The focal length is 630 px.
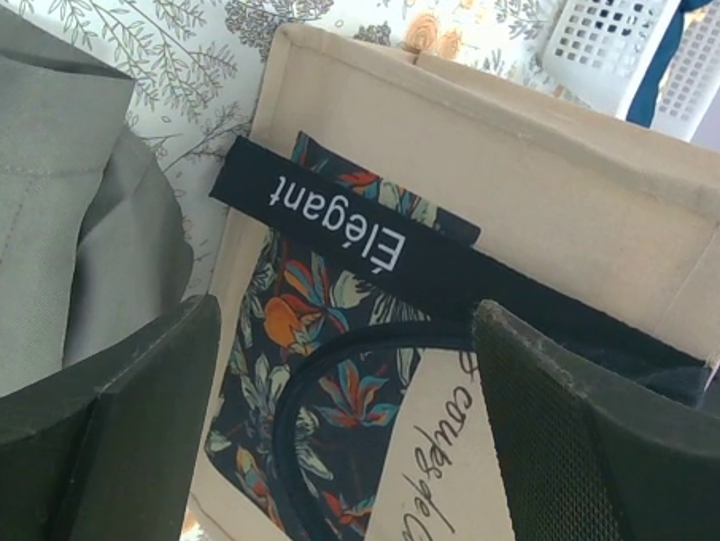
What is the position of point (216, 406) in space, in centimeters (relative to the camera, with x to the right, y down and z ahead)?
(-8.4, 8.0, 37.1)

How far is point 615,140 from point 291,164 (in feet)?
0.457

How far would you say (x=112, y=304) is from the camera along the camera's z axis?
0.945 ft

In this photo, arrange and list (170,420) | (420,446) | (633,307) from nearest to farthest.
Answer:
(170,420) < (633,307) < (420,446)

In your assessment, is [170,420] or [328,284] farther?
[328,284]

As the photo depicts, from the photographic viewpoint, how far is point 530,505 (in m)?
0.103

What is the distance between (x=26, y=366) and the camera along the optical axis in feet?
0.864

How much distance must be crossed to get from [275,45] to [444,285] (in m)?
0.161

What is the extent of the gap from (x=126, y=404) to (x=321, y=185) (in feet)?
0.643

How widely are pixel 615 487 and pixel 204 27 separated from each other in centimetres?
28.3

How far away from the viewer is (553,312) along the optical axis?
0.224 m

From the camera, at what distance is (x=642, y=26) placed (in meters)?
0.508

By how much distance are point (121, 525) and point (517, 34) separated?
529mm

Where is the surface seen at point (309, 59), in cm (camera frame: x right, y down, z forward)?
(-2.5, -10.2, 29.6)

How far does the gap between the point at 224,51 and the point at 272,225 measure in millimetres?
93

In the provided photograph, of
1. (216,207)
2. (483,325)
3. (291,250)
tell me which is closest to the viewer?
(483,325)

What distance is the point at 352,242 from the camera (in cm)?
27.1

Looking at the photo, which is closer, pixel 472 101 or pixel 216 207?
pixel 472 101

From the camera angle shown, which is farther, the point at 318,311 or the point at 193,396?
the point at 318,311

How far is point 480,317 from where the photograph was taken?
13.9cm

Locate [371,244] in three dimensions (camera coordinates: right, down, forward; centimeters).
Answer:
(0.5, -1.1, 26.5)

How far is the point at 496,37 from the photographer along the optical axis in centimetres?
50.6

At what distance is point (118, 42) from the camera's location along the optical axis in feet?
0.863
